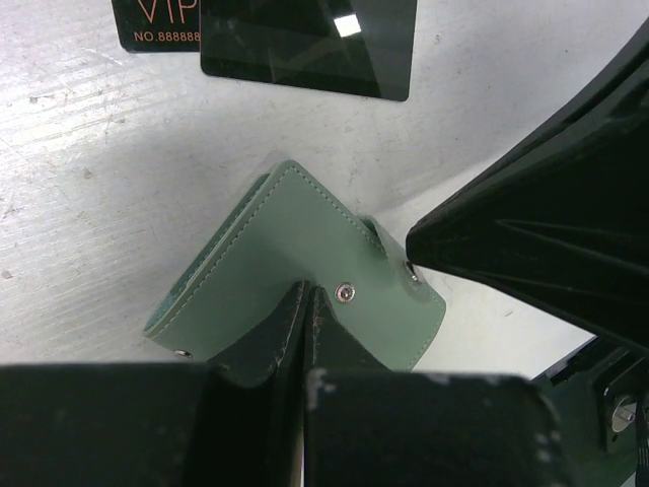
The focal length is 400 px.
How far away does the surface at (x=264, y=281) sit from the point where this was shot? About 14.5 cm.
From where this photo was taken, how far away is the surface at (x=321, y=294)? Depth: 13.1 cm.
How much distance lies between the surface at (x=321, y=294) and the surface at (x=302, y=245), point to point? About 2.5 cm, straight-line.
